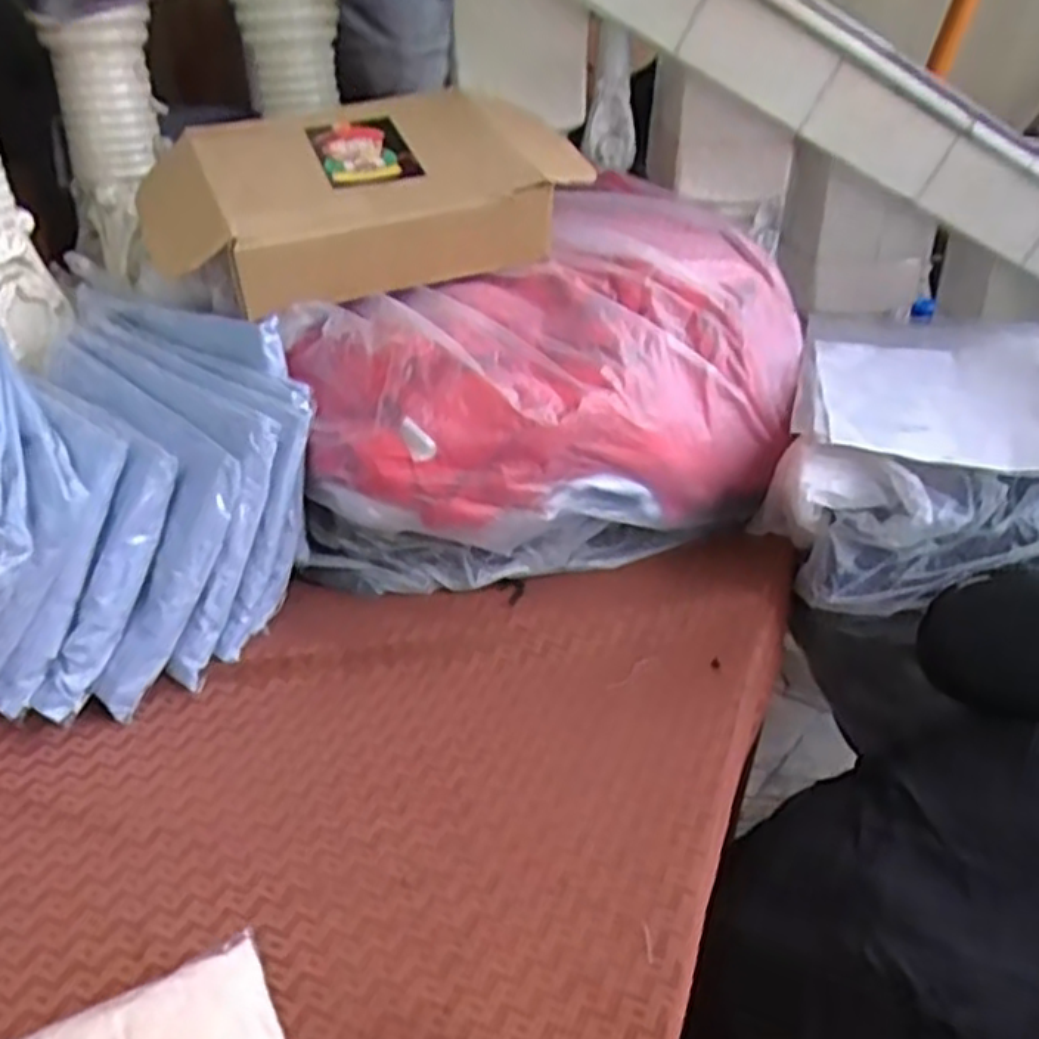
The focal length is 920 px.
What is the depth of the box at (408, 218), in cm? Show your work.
Endpoints: (141, 236), (595, 170)
True size ≈ 41.5 cm
Apparent size = √((595 - 141)² + (236 - 170)²) = 459 px
Depth = focal length × true size / apparent size = 920 × 41.5 / 459 = 83.2 cm
